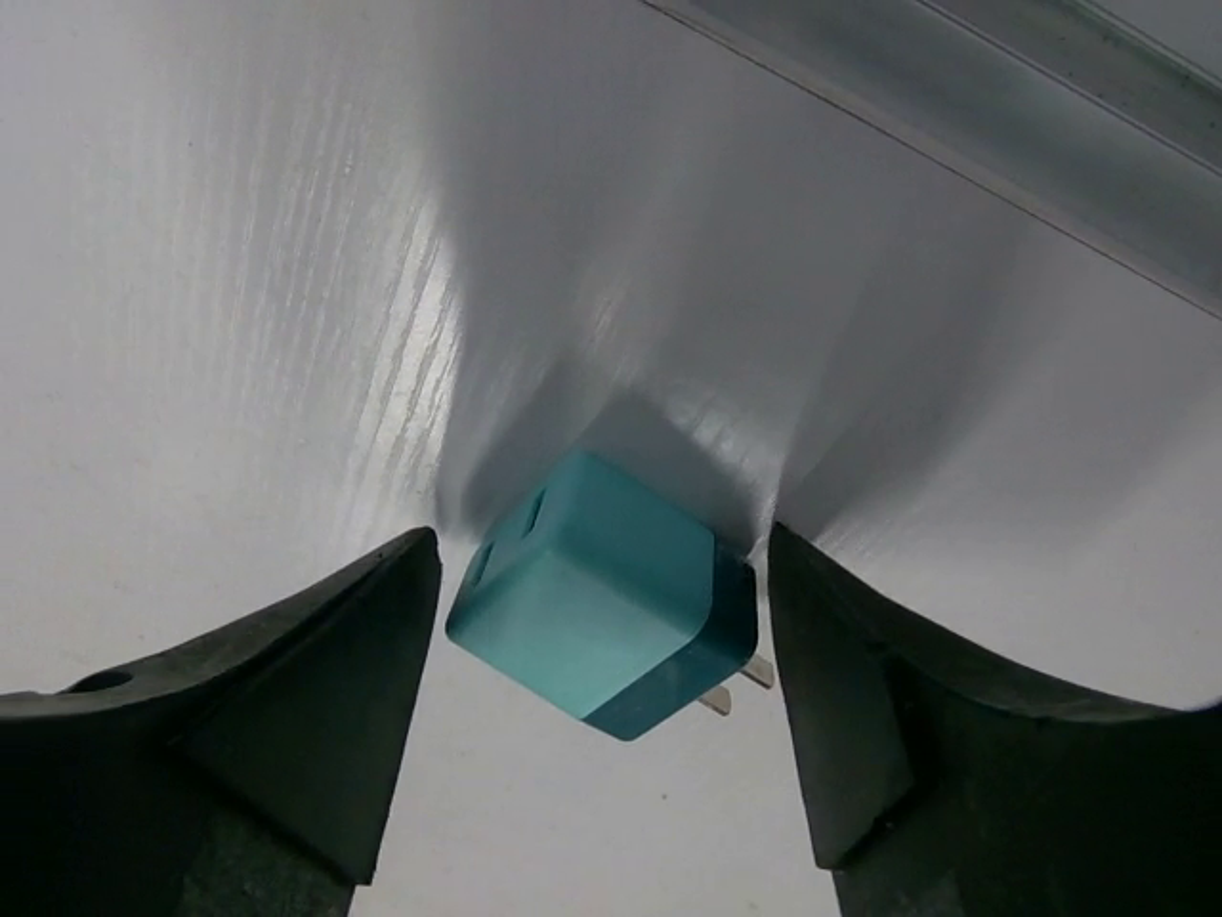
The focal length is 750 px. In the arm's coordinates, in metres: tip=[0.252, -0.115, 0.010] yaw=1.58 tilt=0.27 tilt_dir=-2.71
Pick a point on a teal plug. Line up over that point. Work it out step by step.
Teal plug: at (602, 621)
Where the gripper would land: (599, 547)
Error right in the image: about 0.004 m
Error up in the image: about 0.004 m
Image right, in the arm's axes = (cos(yaw), sin(yaw)) = (cos(1.58), sin(1.58)) = (-0.009, 1.000)
Image up, in the arm's axes = (-sin(yaw), cos(yaw)) = (-1.000, -0.009)
Move = error right * image right + error up * image up = 0.004 * (-0.009, 1.000) + 0.004 * (-1.000, -0.009) = (-0.004, 0.004) m
New position = tip + move = (0.252, -0.115) + (-0.004, 0.004) = (0.248, -0.111) m
Length of the move = sqrt((-0.004)^2 + 0.004^2) = 0.006 m
Lined up before moving (within 0.02 m)? 0.006 < 0.02, so yes
